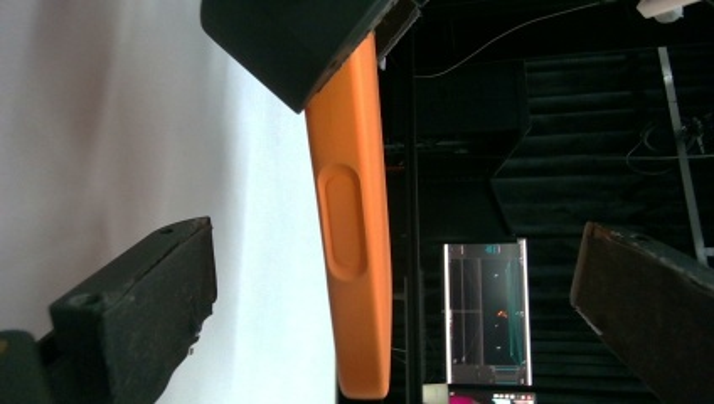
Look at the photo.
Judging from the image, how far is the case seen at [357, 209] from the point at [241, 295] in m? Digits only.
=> 0.171
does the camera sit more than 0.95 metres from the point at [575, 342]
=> yes
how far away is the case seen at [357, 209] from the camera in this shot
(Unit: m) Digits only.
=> 0.072
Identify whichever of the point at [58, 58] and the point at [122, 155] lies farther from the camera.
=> point at [122, 155]
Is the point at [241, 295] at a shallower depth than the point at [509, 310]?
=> yes
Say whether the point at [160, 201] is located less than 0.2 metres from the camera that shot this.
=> yes
